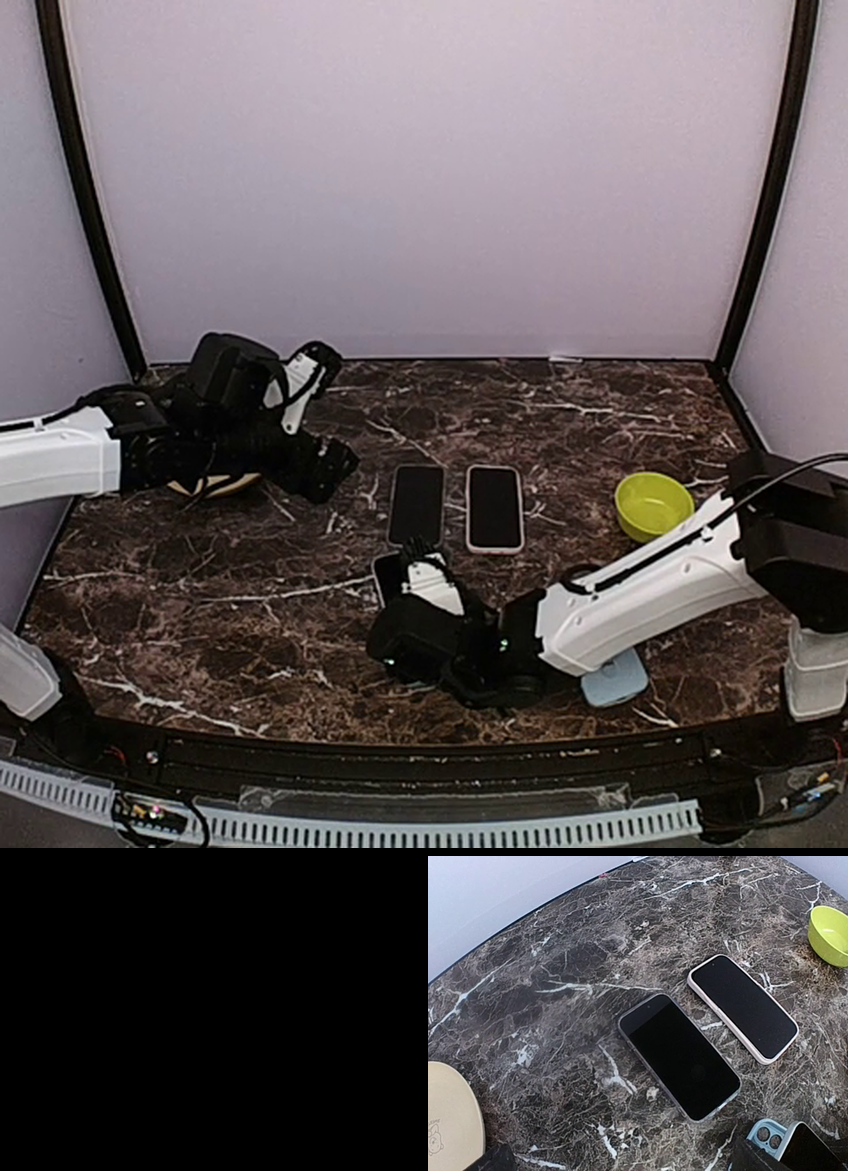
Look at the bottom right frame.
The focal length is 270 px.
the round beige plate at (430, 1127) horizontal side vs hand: left
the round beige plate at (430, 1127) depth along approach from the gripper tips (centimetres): 12.6
